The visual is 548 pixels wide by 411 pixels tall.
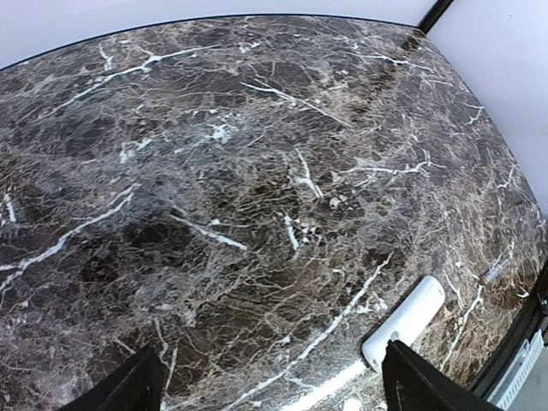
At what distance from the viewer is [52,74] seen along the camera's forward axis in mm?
310

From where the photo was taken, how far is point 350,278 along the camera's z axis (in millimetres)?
316

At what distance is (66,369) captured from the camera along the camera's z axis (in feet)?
0.66

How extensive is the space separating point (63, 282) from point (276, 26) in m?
0.51

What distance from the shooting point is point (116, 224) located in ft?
0.88

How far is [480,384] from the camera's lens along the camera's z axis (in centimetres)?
30.5

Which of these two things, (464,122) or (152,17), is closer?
(152,17)

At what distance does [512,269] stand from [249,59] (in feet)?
1.95

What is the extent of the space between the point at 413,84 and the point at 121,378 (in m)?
0.64

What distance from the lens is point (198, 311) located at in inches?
10.30

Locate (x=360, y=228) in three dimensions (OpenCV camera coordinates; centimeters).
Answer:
(11.4, 2.6, 34.5)

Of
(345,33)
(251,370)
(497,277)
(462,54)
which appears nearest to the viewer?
(251,370)

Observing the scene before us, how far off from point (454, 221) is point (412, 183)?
3.86 inches

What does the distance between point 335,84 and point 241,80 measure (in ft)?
0.51

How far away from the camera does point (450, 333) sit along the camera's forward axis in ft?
1.06

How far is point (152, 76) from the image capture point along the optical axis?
349mm

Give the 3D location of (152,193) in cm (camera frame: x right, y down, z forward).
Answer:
(-11.9, -1.4, 29.2)

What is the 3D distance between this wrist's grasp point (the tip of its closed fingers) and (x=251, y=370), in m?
0.19

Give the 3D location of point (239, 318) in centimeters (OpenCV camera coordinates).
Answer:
(-2.6, 10.8, 26.9)

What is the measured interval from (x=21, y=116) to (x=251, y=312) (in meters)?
0.38

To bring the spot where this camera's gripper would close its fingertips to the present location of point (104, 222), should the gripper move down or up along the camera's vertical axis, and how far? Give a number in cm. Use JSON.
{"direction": "up", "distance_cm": 3.9}

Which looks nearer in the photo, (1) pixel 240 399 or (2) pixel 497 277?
(1) pixel 240 399

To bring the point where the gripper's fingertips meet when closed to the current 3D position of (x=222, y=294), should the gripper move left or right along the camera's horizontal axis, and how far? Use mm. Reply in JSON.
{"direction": "left", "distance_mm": 46}

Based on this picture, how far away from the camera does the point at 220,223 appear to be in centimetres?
30.0

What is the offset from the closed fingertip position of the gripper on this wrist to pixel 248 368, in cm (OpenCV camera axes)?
(-2.0, 10.1, 16.0)

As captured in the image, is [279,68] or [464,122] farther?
[464,122]

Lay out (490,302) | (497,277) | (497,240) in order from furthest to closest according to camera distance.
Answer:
(497,240)
(497,277)
(490,302)
